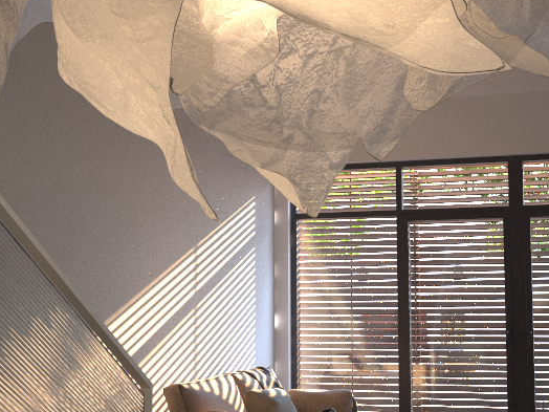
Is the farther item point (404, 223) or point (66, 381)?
point (404, 223)

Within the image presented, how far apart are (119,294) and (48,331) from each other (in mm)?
2684

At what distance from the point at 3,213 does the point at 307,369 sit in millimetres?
6604

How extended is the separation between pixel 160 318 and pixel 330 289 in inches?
122

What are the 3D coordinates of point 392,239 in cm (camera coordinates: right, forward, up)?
(119, 936, -34)

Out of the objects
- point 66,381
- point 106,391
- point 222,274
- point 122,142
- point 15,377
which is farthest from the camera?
point 222,274

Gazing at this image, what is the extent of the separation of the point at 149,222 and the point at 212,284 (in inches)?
52.1

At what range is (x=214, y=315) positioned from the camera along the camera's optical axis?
778cm

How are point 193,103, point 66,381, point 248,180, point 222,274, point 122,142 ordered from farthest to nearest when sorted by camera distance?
point 248,180 → point 222,274 → point 122,142 → point 66,381 → point 193,103

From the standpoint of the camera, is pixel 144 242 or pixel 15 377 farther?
pixel 144 242

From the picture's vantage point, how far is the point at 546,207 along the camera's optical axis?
8897mm

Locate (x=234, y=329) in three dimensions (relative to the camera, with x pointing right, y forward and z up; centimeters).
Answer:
(-36, 825, -110)

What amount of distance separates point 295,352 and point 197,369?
224 cm

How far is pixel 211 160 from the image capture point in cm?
786

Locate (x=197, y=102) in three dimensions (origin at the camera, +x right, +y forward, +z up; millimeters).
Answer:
(-79, 956, 106)

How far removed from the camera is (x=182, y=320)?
23.4 ft

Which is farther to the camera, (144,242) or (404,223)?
(404,223)

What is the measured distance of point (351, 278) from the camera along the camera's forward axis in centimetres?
945

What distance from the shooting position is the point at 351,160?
370 inches

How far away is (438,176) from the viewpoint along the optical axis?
9.30m

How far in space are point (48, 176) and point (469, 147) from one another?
16.2ft

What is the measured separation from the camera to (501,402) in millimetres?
8876

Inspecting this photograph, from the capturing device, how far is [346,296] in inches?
371
